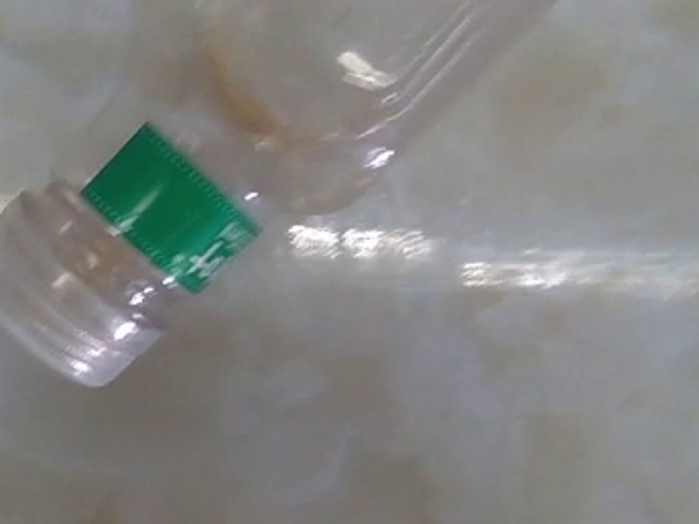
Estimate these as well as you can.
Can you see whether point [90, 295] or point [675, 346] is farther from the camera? Point [675, 346].
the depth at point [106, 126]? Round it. 19 cm.
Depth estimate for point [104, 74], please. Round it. 19 cm.
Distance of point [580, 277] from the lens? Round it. 21 cm.
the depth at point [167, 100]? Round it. 19 cm.
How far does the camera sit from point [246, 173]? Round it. 19 cm.
